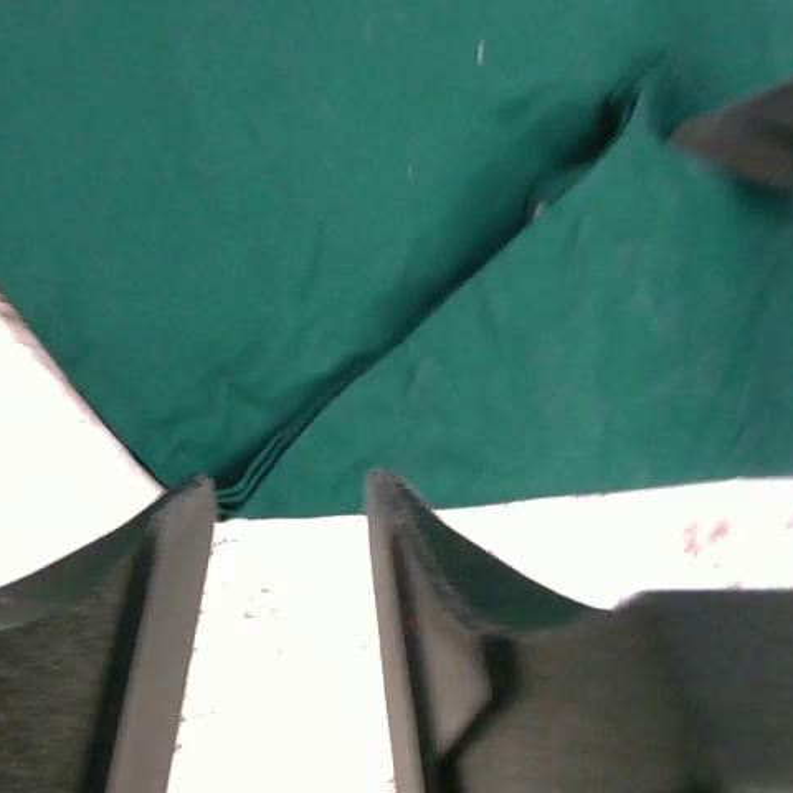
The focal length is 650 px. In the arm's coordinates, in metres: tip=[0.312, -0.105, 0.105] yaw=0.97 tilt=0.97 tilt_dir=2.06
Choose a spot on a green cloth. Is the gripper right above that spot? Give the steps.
Green cloth: pixel (250, 210)
Spot straight below the gripper: (155, 450)
Error right in the image ~ 0.035 m
Error up in the image ~ 0.085 m
Image right, in the arm's axes = (cos(yaw), sin(yaw)) = (cos(0.97), sin(0.97)) = (0.565, 0.825)
Image up, in the arm's axes = (-sin(yaw), cos(yaw)) = (-0.825, 0.565)
Move = error right * image right + error up * image up = 0.035 * (0.565, 0.825) + 0.085 * (-0.825, 0.565) = (-0.050, 0.077) m
Goal = tip + move = (0.312, -0.105) + (-0.050, 0.077) = (0.262, -0.028) m
Length of the move = sqrt((-0.050)**2 + 0.077**2) = 0.092 m
Lined up (within 0.02 m)? 0.092 >= 0.02, so no
